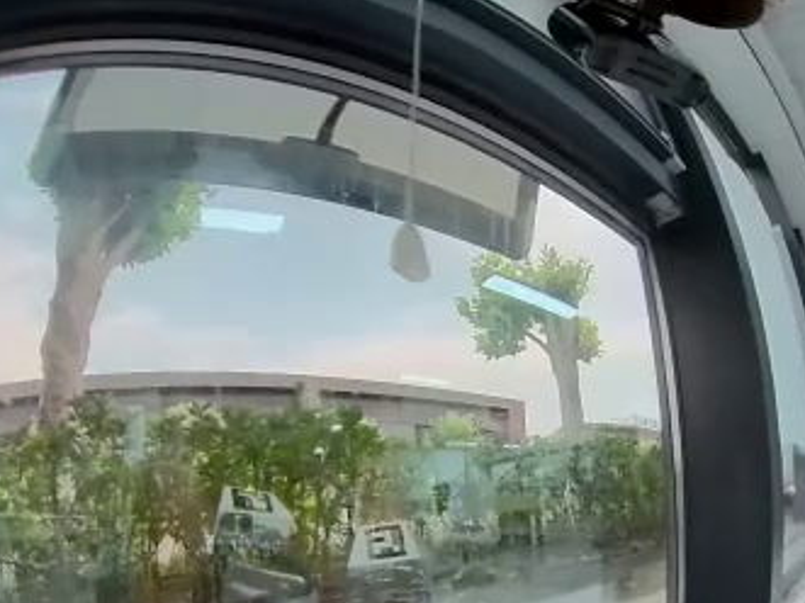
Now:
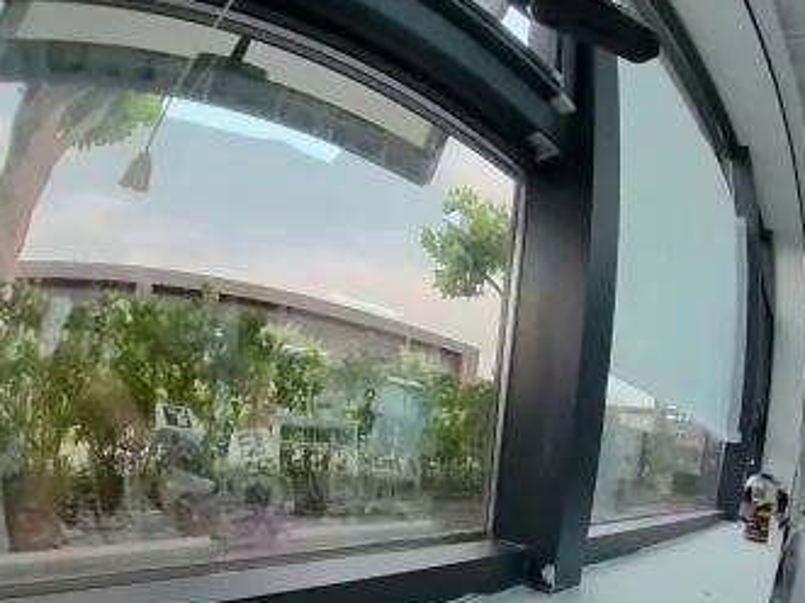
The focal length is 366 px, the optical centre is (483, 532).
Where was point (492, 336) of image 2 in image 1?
[656, 412]
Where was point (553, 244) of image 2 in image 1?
[703, 312]
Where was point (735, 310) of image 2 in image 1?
[795, 320]
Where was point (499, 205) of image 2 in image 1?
[633, 275]
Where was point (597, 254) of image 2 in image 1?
[753, 319]
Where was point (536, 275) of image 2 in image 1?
[692, 346]
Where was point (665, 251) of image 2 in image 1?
hidden
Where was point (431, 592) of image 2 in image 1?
out of view
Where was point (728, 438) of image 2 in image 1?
out of view
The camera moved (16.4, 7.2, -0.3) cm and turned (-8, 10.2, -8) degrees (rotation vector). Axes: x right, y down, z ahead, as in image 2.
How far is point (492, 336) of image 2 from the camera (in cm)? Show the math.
Same point in image 1: (656, 412)
Lens distortion: too large to triangulate
Depth ≈ 47.4 cm
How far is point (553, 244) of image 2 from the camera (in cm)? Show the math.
Same point in image 1: (703, 312)
Lens distortion: too large to triangulate
Depth ≈ 40.1 cm
